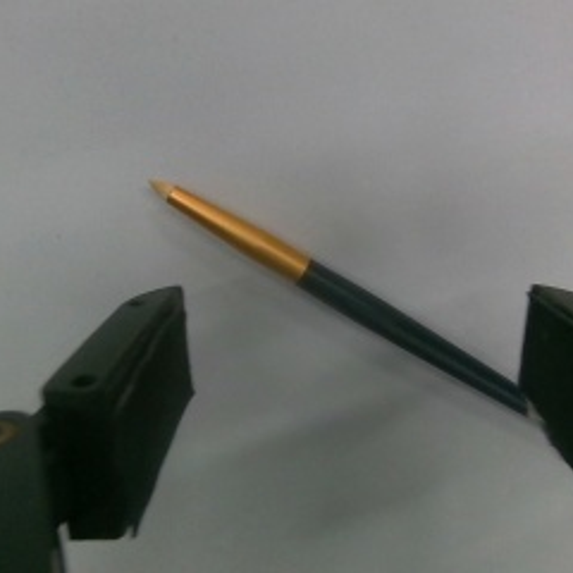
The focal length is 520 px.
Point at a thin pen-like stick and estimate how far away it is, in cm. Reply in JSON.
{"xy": [352, 302], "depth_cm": 12.6}
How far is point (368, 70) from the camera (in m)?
0.124
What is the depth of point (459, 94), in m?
0.128
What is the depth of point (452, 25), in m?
0.126
